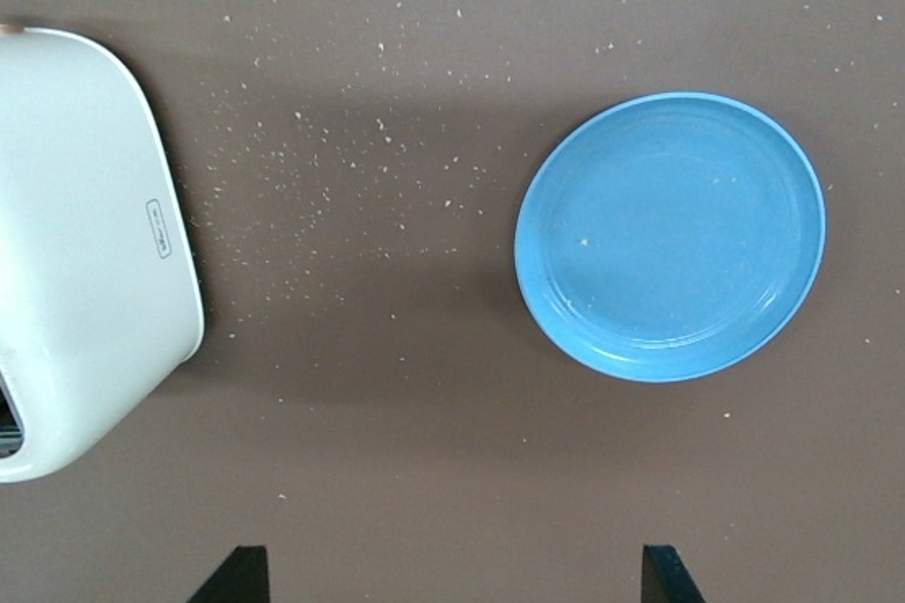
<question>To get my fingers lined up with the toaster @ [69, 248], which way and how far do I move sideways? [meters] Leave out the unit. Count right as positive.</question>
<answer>-0.210</answer>
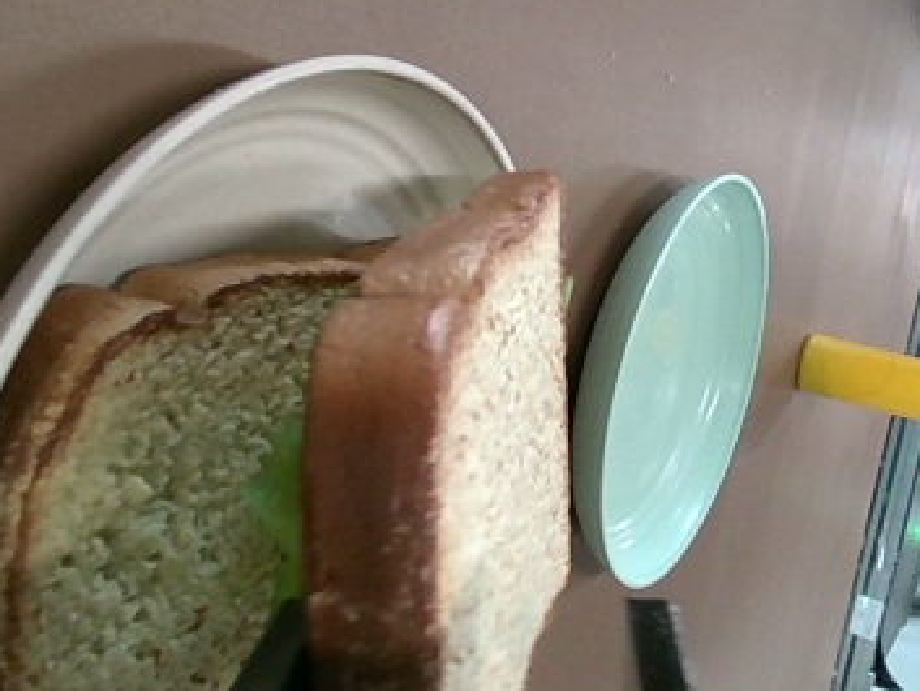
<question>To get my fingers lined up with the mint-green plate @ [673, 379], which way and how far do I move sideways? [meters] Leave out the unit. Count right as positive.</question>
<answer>0.077</answer>
